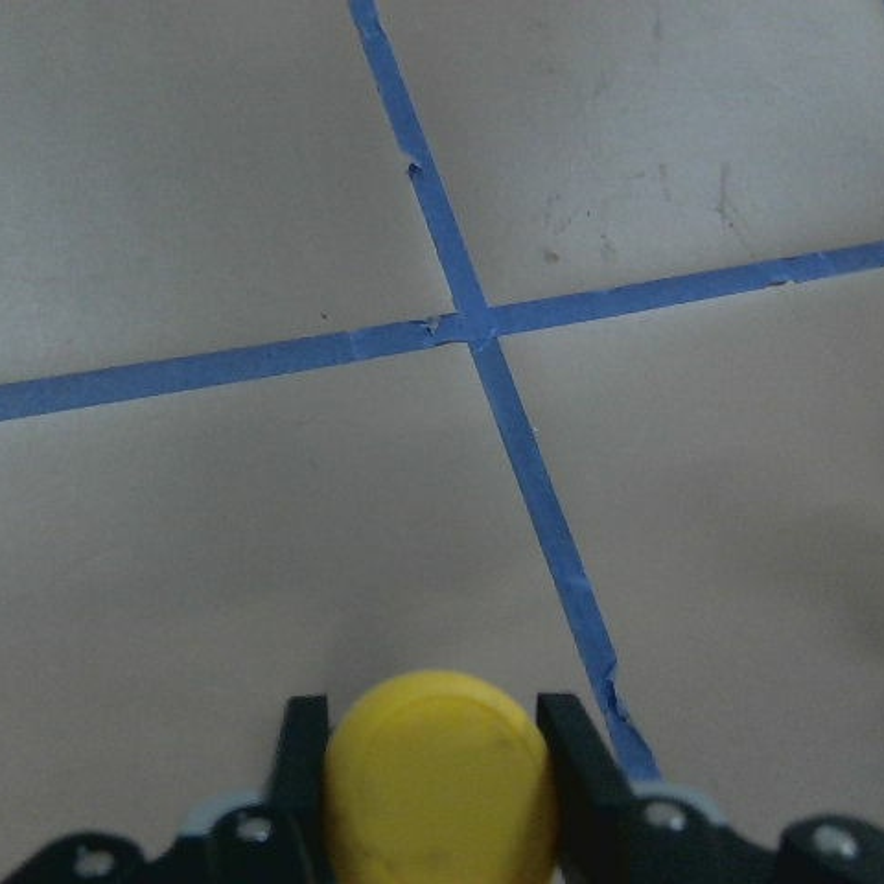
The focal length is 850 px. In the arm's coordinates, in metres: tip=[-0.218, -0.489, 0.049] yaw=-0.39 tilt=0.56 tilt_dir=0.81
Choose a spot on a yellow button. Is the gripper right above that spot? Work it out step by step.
Yellow button: pixel (435, 765)
Where the gripper would land: (433, 756)
Gap right in the image ≈ -0.007 m
Gap up in the image ≈ -0.003 m
Image right, in the arm's axes = (cos(yaw), sin(yaw)) = (cos(-0.39), sin(-0.39)) = (0.925, -0.380)
Image up, in the arm's axes = (-sin(yaw), cos(yaw)) = (0.380, 0.925)
Move = gap right × image right + gap up × image up = -0.007 × (0.925, -0.380) + (-0.003) × (0.380, 0.925) = (-0.008, 0.000) m
Target = tip + move = (-0.218, -0.489) + (-0.008, 0.000) = (-0.226, -0.489) m
Distance to move = √((-0.008)² + 0.000²) = 0.008 m
Lined up (within 0.02 m)? 0.008 < 0.02, so yes
